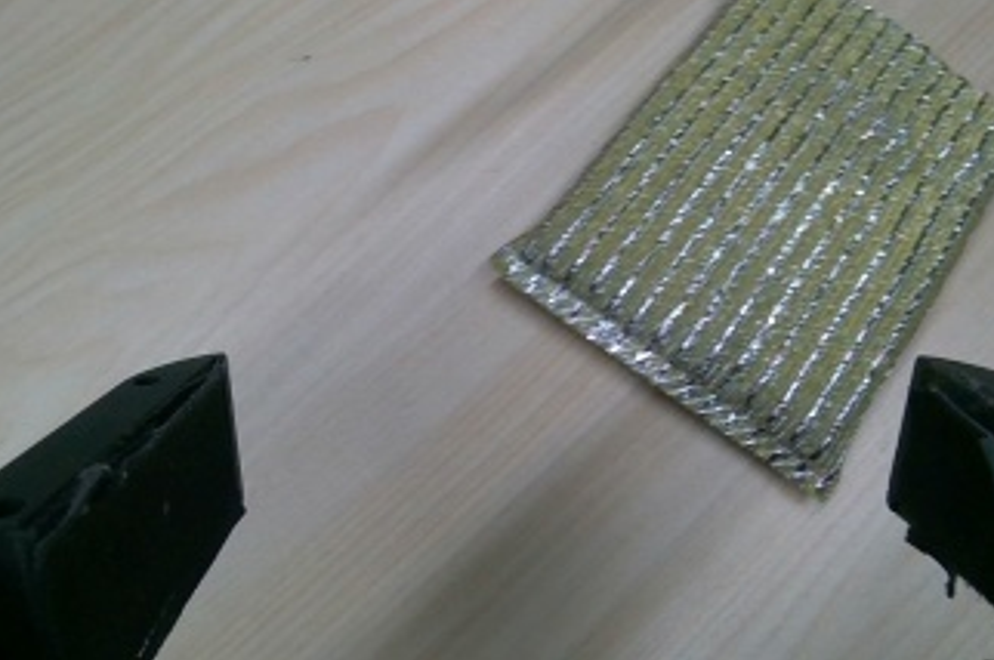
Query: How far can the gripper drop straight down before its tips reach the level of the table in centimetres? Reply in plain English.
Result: To bring its tips level with the table, the hand must descend 5.0 cm.
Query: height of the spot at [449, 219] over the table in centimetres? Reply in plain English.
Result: The spot at [449, 219] is 0.0 cm above the table.
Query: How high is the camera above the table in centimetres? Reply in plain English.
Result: The lens's height over the table is 16.0 cm.
